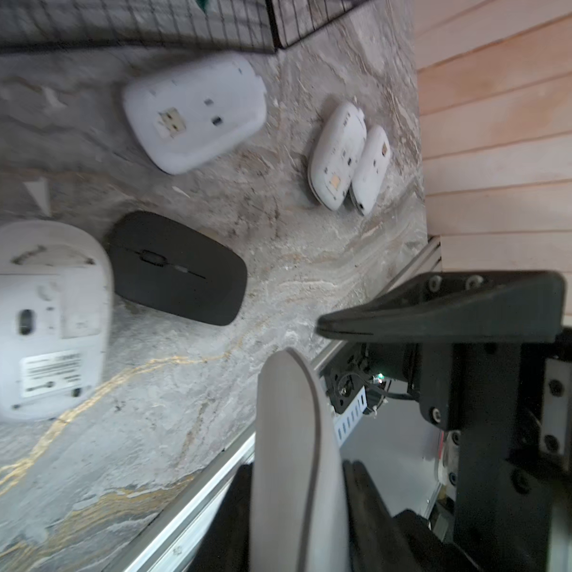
What is the length of the white mouse at 342,139 at its widest or tallest, whichever is longer? Answer: 4.3 in.
Depth to the white mouse at 342,139, please. Answer: Depth: 13.1 in.
